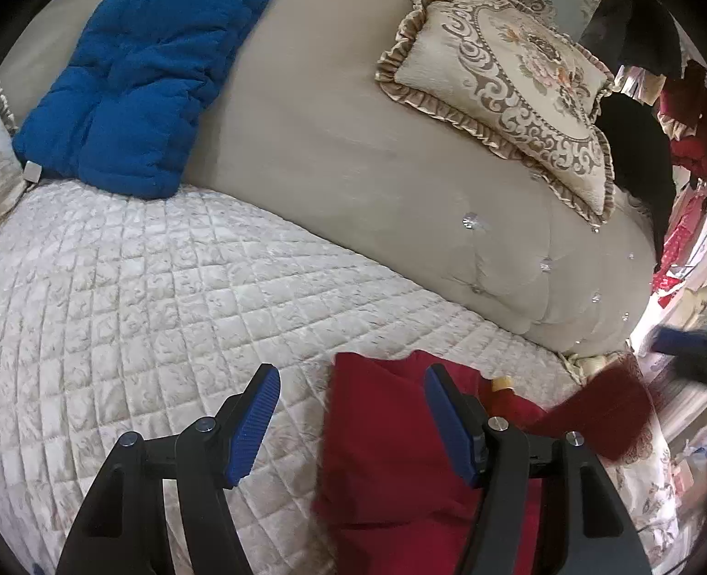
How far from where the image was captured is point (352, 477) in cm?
16.2

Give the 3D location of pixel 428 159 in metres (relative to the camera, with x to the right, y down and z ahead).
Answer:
(0.106, -0.182, 0.360)

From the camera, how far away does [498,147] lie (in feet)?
1.11

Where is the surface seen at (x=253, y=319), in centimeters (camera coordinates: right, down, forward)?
(-9.8, 3.1, 26.4)

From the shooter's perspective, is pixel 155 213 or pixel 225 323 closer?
pixel 225 323

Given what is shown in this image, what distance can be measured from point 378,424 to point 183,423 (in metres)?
0.15

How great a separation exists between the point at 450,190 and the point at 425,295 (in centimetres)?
16.2

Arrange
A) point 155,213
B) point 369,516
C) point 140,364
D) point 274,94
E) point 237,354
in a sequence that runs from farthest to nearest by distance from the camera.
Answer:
point 274,94
point 155,213
point 237,354
point 140,364
point 369,516

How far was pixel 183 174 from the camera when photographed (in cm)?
40.9

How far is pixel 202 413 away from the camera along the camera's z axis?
0.583 feet

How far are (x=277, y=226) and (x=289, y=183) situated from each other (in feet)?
0.23

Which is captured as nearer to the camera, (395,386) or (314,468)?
(314,468)

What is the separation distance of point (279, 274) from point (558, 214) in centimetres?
43.3

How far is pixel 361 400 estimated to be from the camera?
0.657ft

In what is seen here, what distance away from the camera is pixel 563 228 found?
1.193ft

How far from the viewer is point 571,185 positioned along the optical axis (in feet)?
1.10

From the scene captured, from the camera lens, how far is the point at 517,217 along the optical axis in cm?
37.1

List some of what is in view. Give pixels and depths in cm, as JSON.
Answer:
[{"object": "quilt", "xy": [124, 309], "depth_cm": 19.9}]
